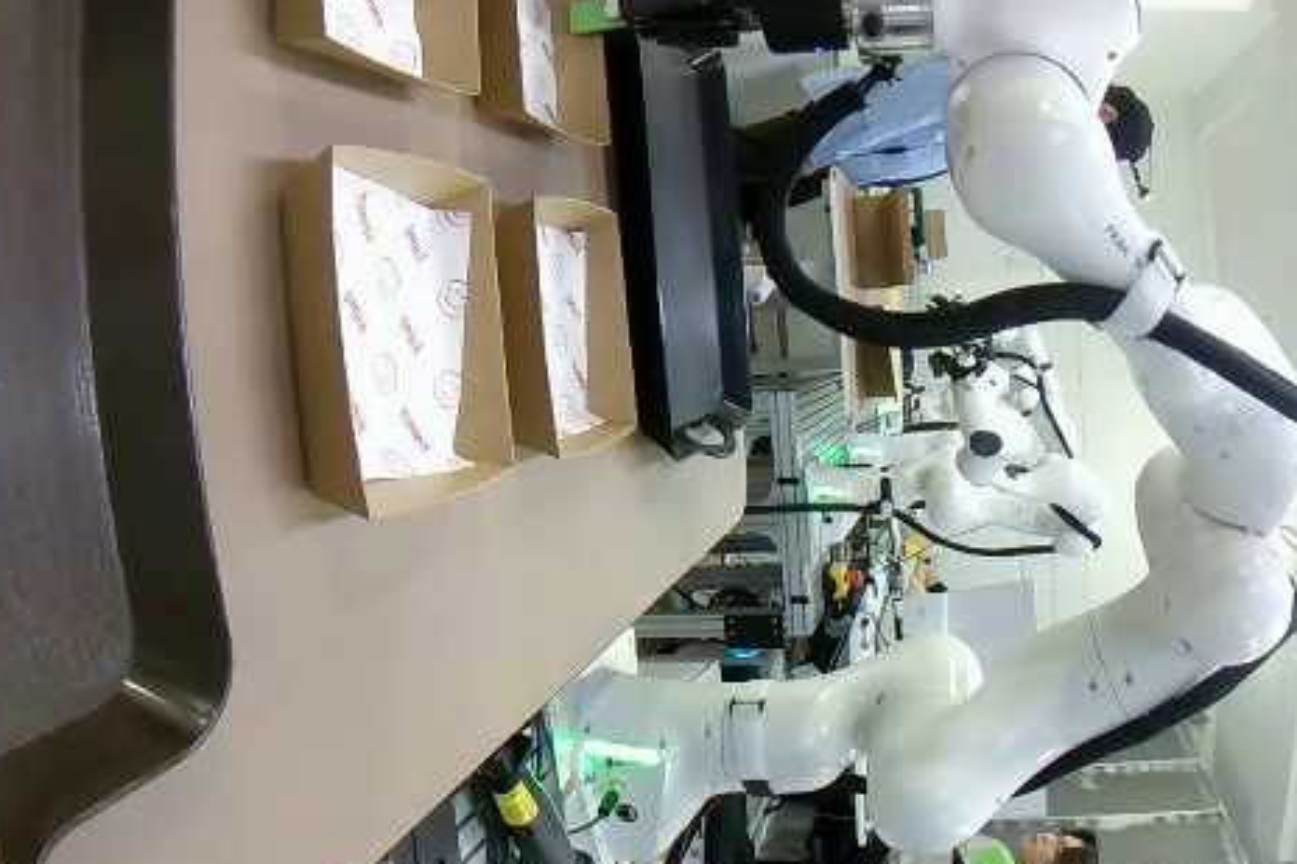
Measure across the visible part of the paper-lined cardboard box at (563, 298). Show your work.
Physical size ≈ 16.0 cm
Edge pixels: (555, 195), (577, 454)
Apparent size = √((577 - 555)² + (454 - 195)²) = 260 px
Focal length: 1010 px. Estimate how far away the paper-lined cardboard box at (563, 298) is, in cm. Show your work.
Depth = focal length × physical size / apparent size = 1010 × 16.0 / 260 = 62.2 cm
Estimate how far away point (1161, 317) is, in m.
0.513
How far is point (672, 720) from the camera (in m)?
0.984
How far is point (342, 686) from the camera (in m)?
0.402
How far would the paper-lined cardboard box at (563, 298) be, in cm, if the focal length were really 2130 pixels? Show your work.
Depth = focal length × physical size / apparent size = 2130 × 16.0 / 260 = 131.1 cm
